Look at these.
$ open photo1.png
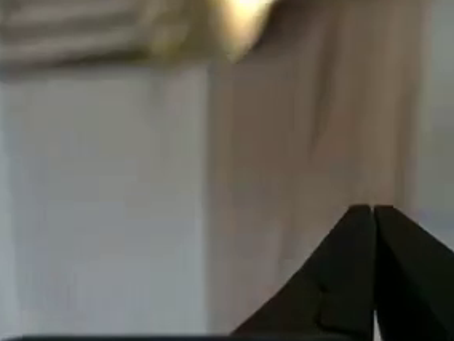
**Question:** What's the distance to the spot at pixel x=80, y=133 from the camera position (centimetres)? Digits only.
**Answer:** 14.1

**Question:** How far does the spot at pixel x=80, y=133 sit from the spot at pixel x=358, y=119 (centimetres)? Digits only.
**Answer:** 7.1

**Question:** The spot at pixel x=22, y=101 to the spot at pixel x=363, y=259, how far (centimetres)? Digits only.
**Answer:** 10.2

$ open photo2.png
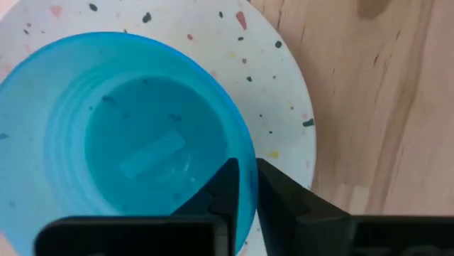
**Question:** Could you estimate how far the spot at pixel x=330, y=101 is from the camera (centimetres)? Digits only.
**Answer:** 11.3

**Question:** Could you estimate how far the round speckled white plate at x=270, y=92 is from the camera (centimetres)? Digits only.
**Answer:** 11.1

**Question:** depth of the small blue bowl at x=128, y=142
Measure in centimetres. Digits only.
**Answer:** 13.6

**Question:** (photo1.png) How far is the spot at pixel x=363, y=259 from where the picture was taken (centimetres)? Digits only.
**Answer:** 7.7

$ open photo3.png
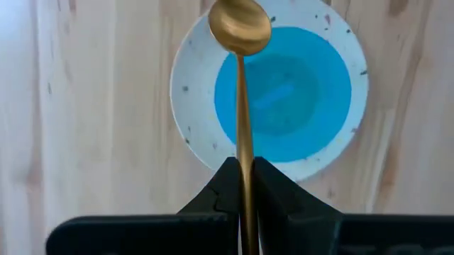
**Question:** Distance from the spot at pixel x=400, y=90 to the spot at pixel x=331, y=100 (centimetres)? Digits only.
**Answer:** 6.8

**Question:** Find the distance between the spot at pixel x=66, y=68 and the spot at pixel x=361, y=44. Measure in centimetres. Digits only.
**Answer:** 29.9

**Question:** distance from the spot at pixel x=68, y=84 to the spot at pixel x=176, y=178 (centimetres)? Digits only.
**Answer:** 15.4

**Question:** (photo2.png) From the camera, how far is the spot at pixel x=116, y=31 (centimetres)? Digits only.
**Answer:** 11.5

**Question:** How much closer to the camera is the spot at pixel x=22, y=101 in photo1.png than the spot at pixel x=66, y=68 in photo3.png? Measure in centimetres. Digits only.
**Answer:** 9.9

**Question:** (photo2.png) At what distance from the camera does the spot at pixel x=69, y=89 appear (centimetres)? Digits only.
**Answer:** 12.3

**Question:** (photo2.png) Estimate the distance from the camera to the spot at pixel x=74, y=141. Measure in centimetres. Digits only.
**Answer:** 13.3

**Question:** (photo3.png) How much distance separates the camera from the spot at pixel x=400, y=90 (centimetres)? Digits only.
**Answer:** 22.4

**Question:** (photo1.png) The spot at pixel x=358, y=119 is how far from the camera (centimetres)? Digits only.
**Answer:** 12.1

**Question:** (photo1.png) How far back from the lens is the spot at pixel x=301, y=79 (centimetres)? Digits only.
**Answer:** 12.2

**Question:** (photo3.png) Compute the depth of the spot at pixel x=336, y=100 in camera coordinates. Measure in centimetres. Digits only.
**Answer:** 22.6

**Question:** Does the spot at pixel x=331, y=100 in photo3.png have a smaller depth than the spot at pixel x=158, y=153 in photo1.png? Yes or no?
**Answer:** No.

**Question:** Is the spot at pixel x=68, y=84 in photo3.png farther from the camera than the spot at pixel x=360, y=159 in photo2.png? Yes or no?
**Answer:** Yes.

